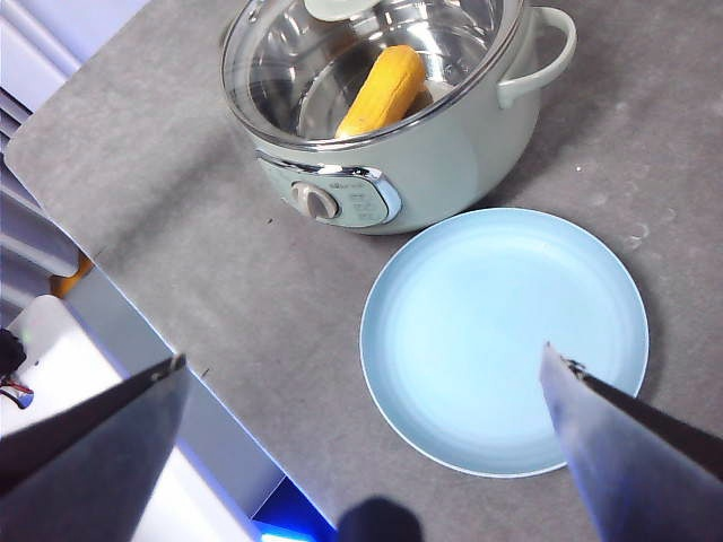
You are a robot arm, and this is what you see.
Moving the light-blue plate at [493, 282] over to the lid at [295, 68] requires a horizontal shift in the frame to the left.
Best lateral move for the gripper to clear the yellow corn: left.
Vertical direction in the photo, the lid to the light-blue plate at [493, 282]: down.
